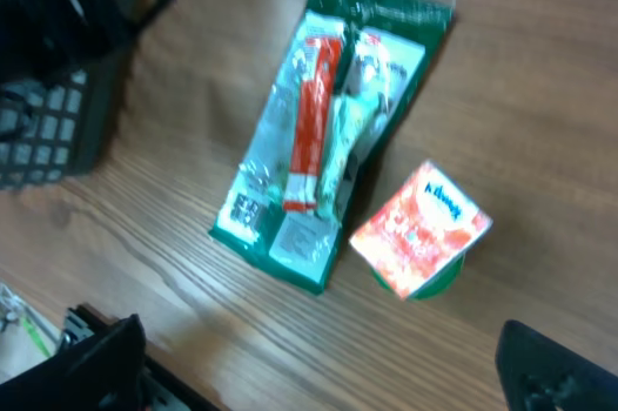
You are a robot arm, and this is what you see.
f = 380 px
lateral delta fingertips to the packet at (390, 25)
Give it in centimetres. For the packet at (390, 25): 6.1cm to the right.
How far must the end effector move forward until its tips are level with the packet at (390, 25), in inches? Approximately 12.1in.
